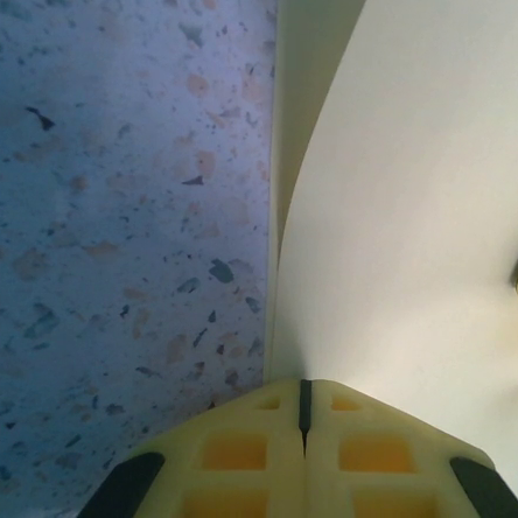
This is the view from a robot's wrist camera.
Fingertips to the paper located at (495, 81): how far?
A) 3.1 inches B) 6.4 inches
A) 3.1 inches

